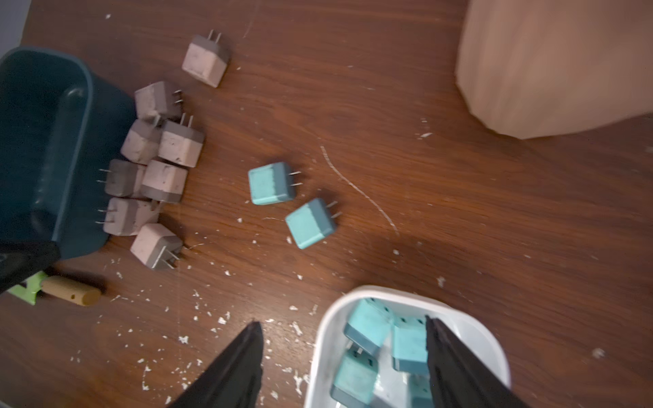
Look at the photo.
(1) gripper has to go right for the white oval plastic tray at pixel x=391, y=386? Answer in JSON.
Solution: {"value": true}
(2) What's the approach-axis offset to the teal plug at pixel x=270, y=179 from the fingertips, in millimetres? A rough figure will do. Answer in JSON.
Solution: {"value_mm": 183}
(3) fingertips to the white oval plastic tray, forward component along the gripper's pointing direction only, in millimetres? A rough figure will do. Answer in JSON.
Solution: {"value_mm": 85}
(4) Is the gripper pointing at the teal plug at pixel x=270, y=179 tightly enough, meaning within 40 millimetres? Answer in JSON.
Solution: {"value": false}
